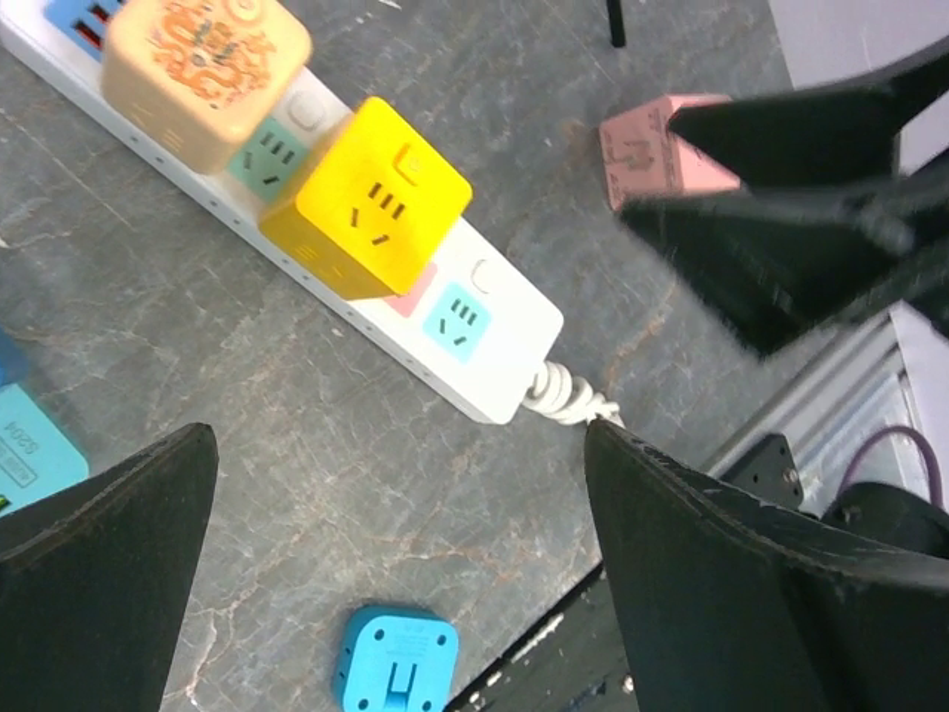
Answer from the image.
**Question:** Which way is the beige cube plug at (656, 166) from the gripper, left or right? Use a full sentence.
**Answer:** Relative to the gripper, the beige cube plug at (656, 166) is on the right.

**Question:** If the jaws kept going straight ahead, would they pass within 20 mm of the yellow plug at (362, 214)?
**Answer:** No

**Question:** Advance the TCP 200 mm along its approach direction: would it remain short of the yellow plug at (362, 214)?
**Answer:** No

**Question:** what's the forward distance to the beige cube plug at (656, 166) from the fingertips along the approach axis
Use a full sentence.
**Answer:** Only counting the approach direction, the beige cube plug at (656, 166) is forward of the fingertip plane by 261 mm.

